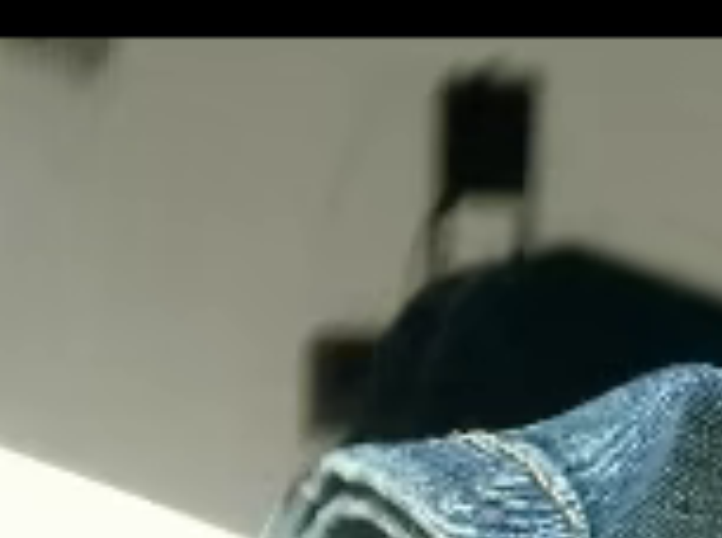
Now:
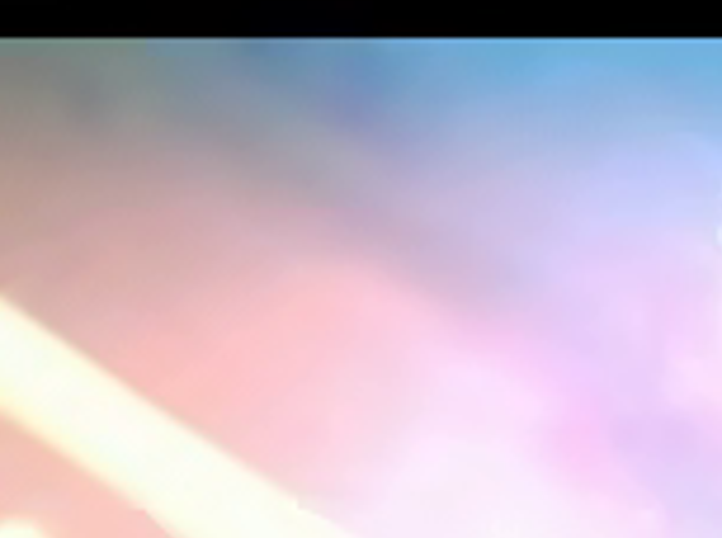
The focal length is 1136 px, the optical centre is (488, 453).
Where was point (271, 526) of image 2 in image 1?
out of view
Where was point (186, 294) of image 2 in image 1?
out of view
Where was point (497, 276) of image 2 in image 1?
out of view
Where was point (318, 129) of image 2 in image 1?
out of view
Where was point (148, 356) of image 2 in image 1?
out of view
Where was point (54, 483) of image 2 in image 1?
out of view
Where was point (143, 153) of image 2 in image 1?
out of view
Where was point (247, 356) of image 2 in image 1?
out of view
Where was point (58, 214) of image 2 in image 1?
out of view
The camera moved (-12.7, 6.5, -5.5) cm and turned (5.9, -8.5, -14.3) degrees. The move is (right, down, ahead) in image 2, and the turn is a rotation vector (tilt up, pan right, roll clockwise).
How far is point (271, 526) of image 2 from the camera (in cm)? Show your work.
Match in image 1: out of view, so can't triangulate
Depth by eye ≈ 36.3 cm
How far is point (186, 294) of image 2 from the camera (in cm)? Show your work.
Match in image 1: out of view, so can't triangulate
Depth by eye ≈ 36.4 cm
